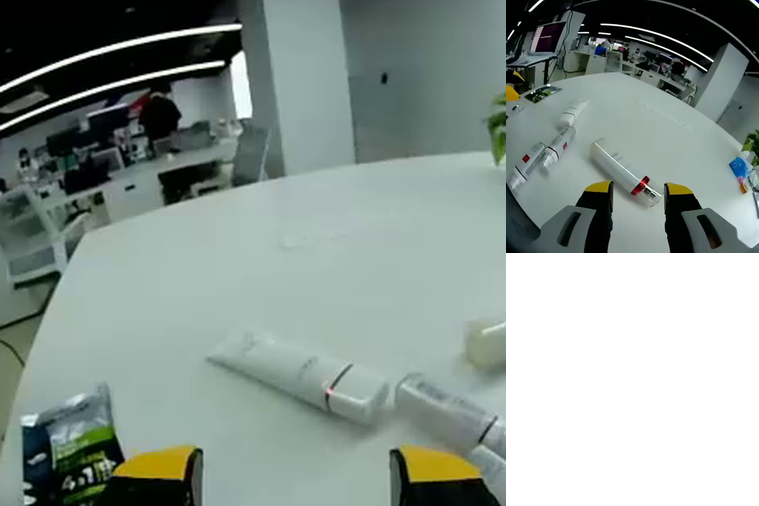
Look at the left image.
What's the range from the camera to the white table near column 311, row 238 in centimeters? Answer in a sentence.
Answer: The image puts the white table near column 311, row 238 at a depth of 61.3 centimetres.
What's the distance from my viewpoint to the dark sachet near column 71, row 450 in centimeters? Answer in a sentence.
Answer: Relative to the camera, the dark sachet near column 71, row 450 sits at a depth of 25.0 centimetres.
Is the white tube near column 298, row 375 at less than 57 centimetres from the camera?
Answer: yes
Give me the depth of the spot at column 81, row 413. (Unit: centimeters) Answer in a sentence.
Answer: The estimated depth of the spot at column 81, row 413 from the camera is 29.6 centimetres.
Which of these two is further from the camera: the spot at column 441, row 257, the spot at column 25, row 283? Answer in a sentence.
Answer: Measured from the camera, the farther of the spot at column 441, row 257 and the spot at column 25, row 283 is the spot at column 25, row 283.
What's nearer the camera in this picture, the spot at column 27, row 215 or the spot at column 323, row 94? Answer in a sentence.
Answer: Looking at the spot at column 27, row 215 and the spot at column 323, row 94, the camera sits closer to the spot at column 27, row 215.
